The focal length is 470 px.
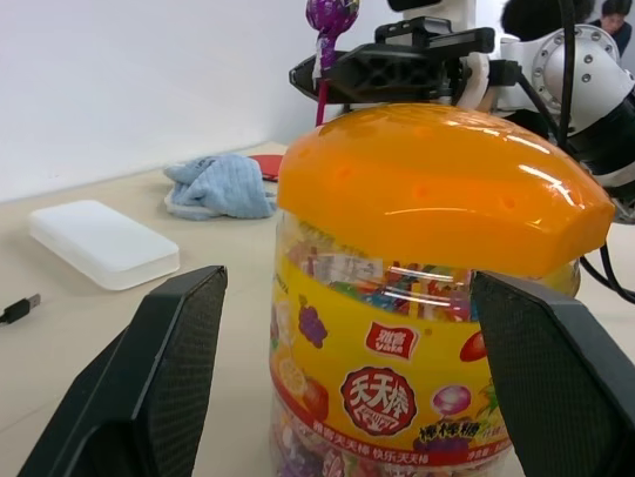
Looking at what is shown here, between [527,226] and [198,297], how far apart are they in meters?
0.10

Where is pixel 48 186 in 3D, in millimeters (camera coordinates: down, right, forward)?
(-72, -372, 638)

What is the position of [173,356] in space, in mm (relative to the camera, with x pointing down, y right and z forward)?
(17, -21, 67)

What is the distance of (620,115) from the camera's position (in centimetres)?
29.3

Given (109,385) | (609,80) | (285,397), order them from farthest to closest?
(609,80), (285,397), (109,385)

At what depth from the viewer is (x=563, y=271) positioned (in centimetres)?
14.9

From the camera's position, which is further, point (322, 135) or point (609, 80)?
point (609, 80)

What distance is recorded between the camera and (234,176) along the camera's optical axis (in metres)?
0.60

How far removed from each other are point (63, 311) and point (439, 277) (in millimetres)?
359

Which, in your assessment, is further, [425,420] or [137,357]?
[425,420]

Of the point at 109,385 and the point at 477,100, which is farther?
the point at 477,100

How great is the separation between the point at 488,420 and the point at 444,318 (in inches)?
1.95

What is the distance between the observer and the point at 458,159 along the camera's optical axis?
14.6 centimetres

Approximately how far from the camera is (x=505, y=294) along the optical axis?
91 millimetres

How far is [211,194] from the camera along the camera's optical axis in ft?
1.89

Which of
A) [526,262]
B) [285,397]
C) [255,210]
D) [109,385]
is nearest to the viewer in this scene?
[109,385]

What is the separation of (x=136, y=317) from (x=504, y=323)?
6.7 centimetres

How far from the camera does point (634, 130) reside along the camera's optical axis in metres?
0.29

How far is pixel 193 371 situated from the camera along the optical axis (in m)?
0.08

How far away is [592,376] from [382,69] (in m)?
0.16

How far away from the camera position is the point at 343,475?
184 mm

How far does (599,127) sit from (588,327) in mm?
282

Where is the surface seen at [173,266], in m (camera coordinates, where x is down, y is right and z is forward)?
(0.027, -0.142, 0.456)
